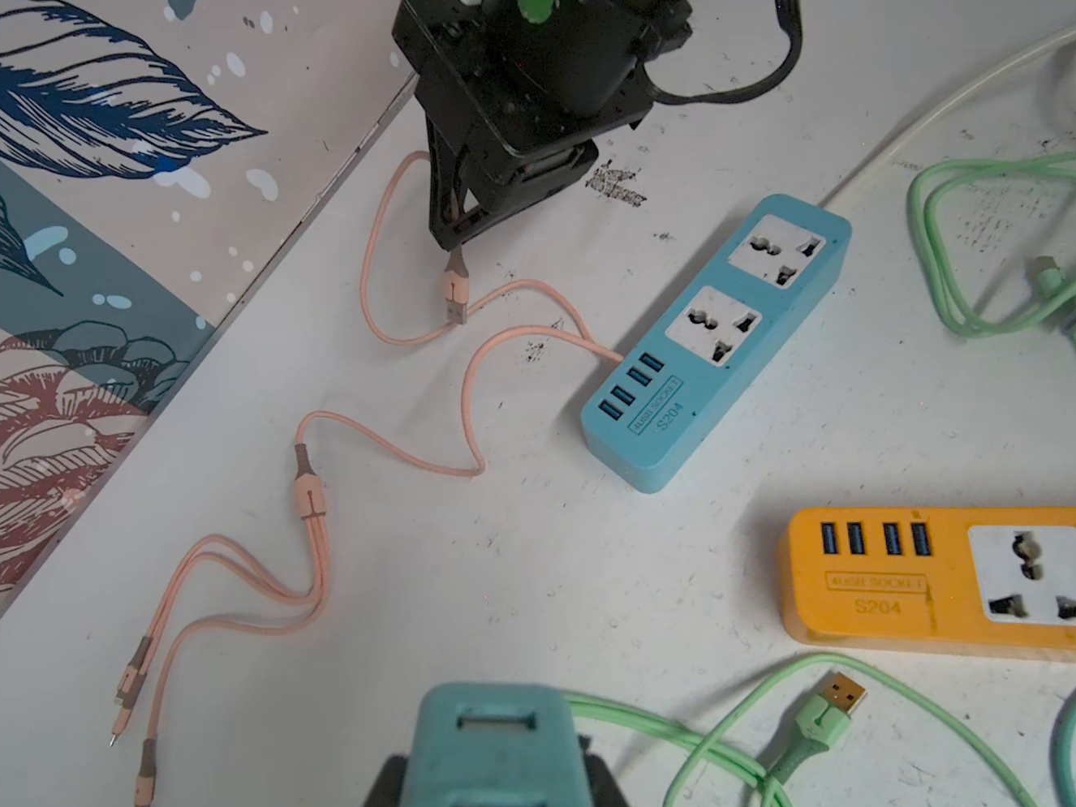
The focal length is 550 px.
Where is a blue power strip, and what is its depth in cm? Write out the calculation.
Position in the image: (757, 289)
Edges: (608, 465), (821, 210)
Apparent size = √((821 - 608)² + (465 - 210)²) = 332 px
Real size ≈ 16.2 cm
Distance = focal length × real size / apparent size = 550 × 16.2 / 332 = 26.8 cm
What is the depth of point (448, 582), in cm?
30.0
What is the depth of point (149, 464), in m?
0.406
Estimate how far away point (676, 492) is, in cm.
28.0
